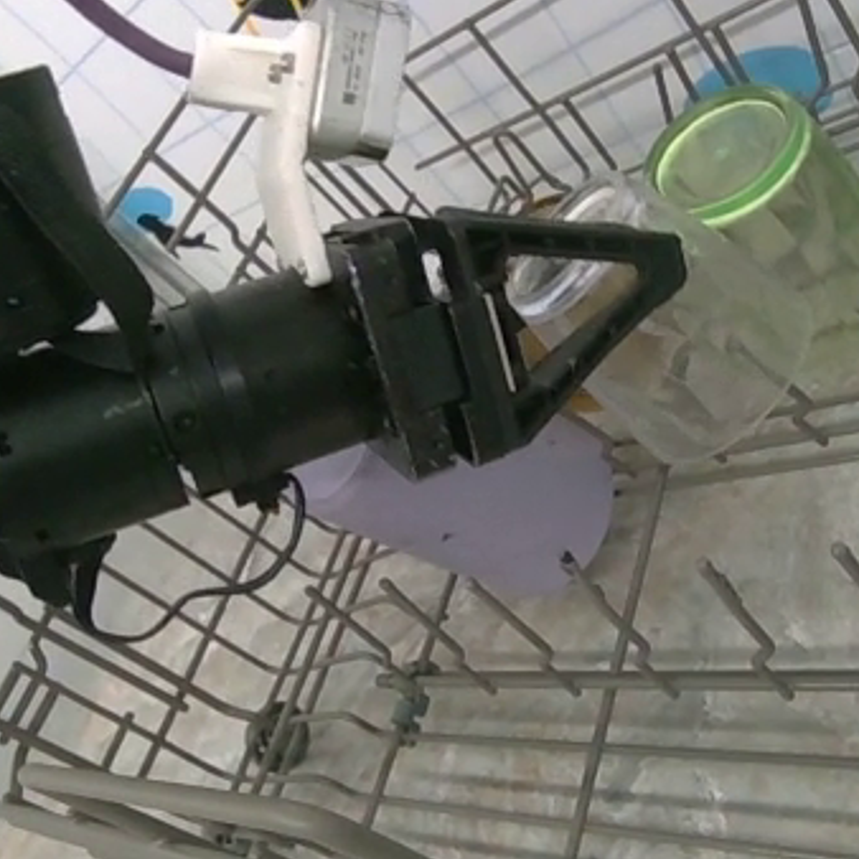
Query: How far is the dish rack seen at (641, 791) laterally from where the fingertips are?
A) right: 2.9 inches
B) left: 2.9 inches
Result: A
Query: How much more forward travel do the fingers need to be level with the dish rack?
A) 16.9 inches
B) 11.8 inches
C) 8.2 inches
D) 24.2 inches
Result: C
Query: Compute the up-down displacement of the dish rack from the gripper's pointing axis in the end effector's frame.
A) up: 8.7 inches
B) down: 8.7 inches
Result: B
